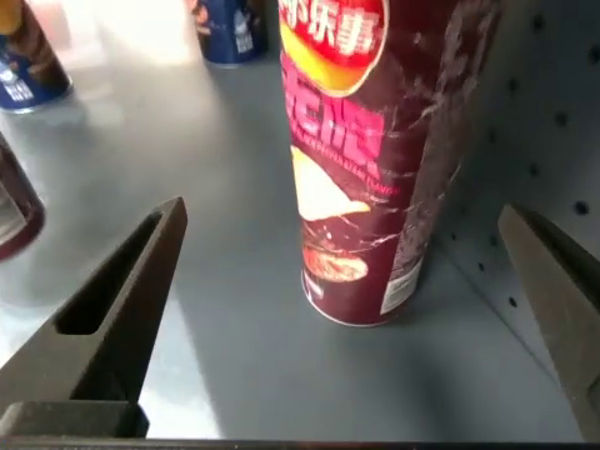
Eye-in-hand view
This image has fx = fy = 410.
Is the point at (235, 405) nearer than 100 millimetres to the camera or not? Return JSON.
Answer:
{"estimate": false}
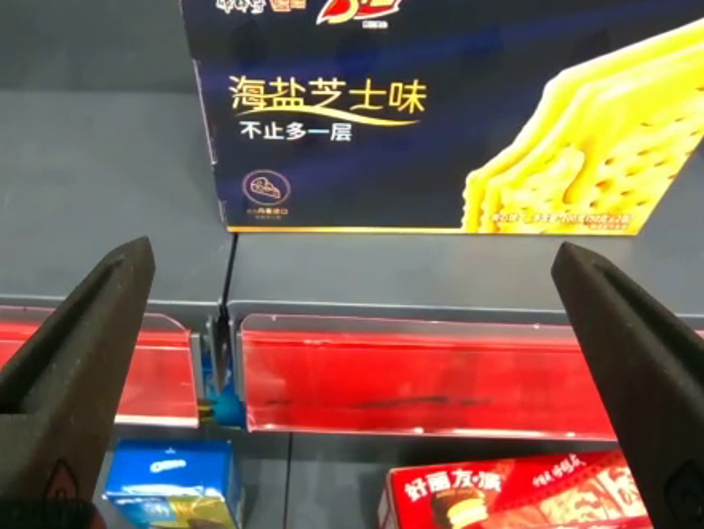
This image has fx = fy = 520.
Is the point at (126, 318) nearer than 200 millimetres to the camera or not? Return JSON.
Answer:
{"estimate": true}
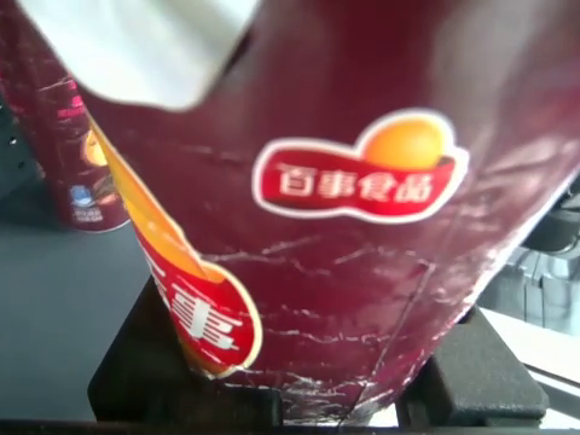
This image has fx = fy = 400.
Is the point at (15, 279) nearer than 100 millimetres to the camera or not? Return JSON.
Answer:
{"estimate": false}
